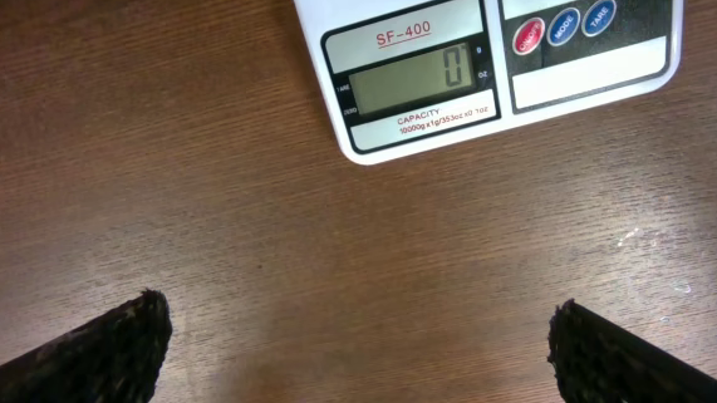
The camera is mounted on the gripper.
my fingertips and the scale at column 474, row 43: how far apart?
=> 126 millimetres
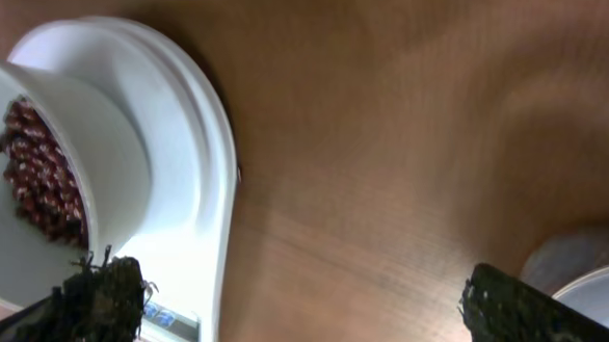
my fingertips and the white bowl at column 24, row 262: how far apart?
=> 177 millimetres
